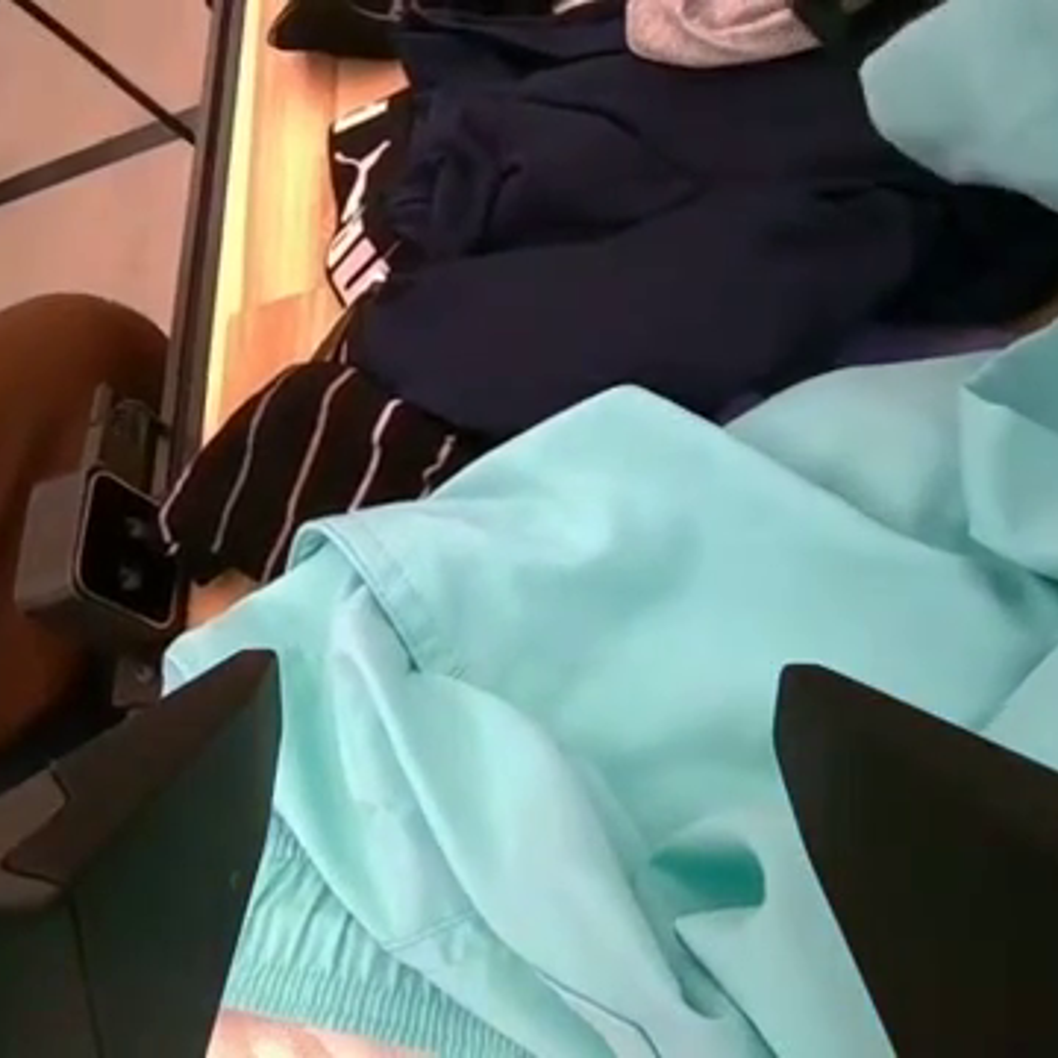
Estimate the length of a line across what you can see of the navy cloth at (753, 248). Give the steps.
True size ≈ 20.5 cm
Endpoints: (385, 194), (1051, 293)
Size in pixels = sqrt((1051 - 385)^2 + (293 - 194)^2) = 673 px
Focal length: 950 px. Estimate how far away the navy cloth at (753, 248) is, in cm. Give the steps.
Distance from the camera = focal length * true size / size in pixels = 950 * 20.5 / 673 = 28.9 cm
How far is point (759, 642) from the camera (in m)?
0.209
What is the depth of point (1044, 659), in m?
0.175
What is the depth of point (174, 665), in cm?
24.9
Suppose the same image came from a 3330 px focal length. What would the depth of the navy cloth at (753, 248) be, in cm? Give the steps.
Distance from the camera = focal length * true size / size in pixels = 3330 * 20.5 / 673 = 101.4 cm
